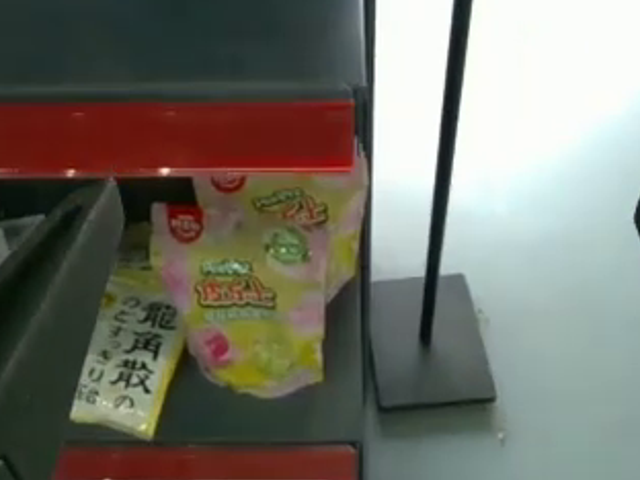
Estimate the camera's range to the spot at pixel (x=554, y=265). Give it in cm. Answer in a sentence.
The z-distance from the camera to the spot at pixel (x=554, y=265) is 144.1 cm.
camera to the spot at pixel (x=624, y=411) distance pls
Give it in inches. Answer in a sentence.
In this image, the depth of the spot at pixel (x=624, y=411) is roughly 48.1 in.
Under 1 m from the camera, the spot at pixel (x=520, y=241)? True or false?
False
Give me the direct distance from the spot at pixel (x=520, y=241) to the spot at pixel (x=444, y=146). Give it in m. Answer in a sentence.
Going straight from the spot at pixel (x=520, y=241) to the spot at pixel (x=444, y=146) covers 0.613 m.
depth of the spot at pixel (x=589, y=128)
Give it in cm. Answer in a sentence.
Along the camera's viewing axis, the spot at pixel (x=589, y=128) is 171.3 cm out.
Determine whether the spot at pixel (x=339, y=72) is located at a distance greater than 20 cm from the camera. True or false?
True
